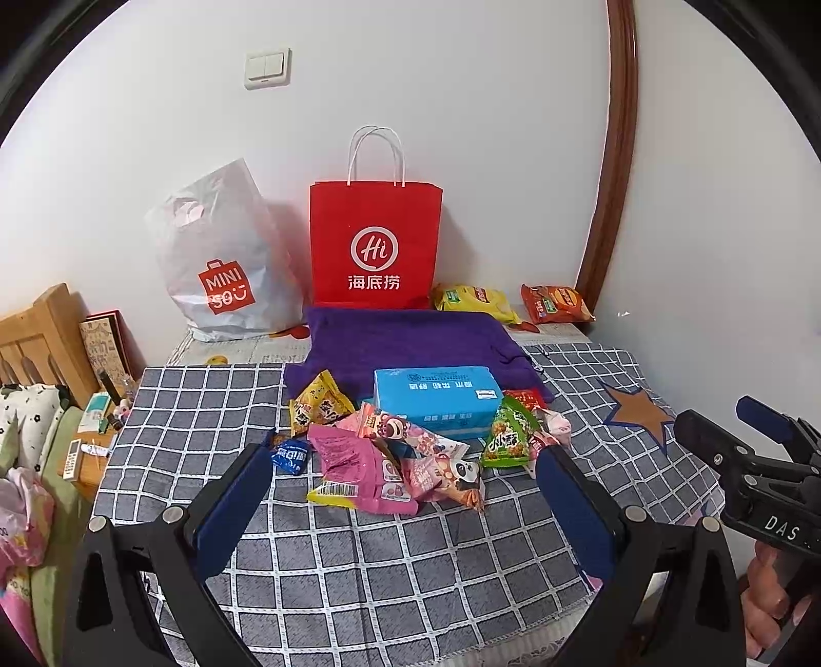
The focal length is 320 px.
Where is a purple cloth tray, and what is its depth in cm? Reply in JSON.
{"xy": [352, 341], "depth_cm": 54.5}
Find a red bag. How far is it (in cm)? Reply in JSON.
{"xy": [374, 232], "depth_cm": 52.3}
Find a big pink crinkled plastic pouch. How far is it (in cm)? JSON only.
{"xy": [360, 478], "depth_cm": 27.1}
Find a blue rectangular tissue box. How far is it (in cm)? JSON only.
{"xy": [454, 401], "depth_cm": 36.0}
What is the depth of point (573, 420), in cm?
41.3
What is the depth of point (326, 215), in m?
0.49
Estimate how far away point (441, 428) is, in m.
0.36
